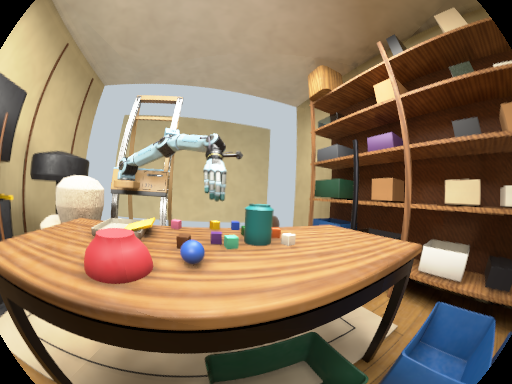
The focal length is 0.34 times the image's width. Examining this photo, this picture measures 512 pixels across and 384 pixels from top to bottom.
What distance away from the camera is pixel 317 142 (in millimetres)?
3117

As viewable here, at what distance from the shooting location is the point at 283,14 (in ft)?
4.295

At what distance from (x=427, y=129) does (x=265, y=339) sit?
218.8 centimetres

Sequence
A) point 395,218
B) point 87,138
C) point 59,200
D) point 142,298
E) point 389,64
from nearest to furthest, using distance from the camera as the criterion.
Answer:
point 142,298 → point 59,200 → point 389,64 → point 395,218 → point 87,138

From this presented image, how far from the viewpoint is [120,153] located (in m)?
1.108

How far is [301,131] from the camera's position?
143.19 inches

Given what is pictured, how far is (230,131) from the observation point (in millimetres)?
5062

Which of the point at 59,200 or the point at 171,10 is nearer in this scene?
the point at 59,200

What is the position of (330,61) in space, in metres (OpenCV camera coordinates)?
(1.164, -2.040, 2.058)

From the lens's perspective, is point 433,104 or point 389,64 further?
point 389,64

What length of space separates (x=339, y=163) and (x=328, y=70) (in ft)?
4.550

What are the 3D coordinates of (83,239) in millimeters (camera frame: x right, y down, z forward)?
(-548, 151, 354)

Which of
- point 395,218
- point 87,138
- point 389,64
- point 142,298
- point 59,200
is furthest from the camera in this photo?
point 87,138

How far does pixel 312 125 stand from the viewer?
2.405 metres

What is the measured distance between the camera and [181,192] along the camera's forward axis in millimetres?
4610

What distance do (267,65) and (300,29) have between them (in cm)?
94.9

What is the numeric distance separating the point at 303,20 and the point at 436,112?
183.5 centimetres

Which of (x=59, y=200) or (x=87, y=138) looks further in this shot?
(x=87, y=138)

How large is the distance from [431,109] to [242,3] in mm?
2323

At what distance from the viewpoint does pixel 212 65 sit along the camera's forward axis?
239.5cm

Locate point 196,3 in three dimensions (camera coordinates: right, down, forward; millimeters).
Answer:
(-680, -2153, 1094)

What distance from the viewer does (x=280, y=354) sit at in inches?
21.40

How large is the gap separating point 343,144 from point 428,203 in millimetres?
1547
